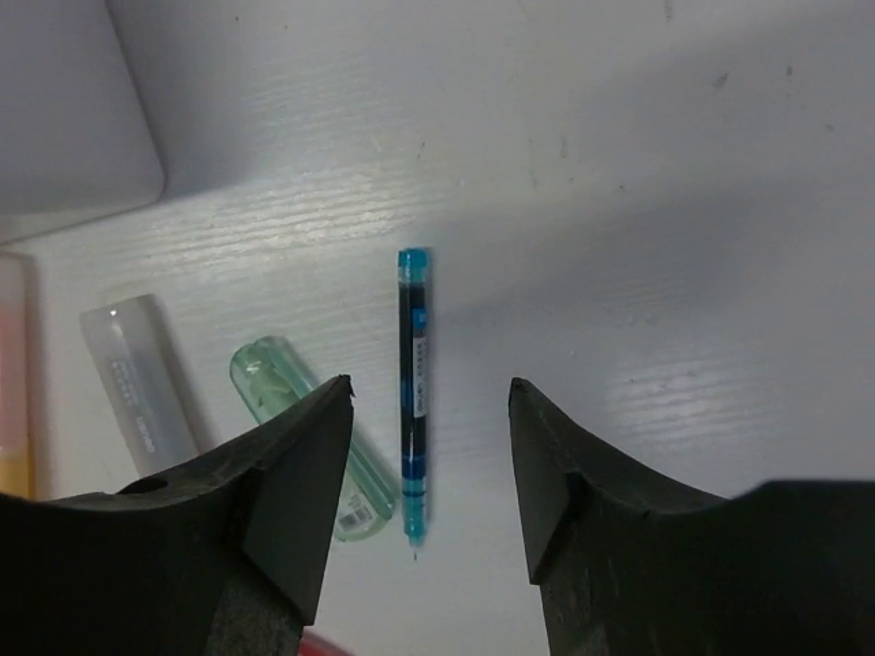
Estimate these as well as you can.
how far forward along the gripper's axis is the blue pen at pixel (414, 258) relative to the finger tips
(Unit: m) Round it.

about 0.05m

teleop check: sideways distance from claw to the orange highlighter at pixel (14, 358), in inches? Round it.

left 6in

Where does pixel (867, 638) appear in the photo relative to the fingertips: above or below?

below

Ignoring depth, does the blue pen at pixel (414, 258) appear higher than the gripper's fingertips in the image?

yes

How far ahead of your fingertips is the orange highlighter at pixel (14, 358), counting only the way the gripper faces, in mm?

about 35mm

